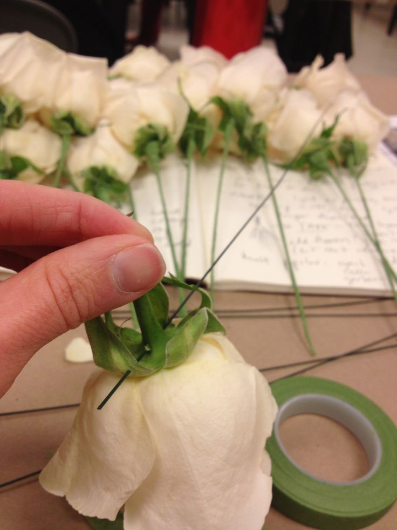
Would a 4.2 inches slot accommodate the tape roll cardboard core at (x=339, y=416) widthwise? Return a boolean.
True
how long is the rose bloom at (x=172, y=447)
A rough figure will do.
3 inches.
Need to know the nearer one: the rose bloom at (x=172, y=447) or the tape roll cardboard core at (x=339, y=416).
The rose bloom.
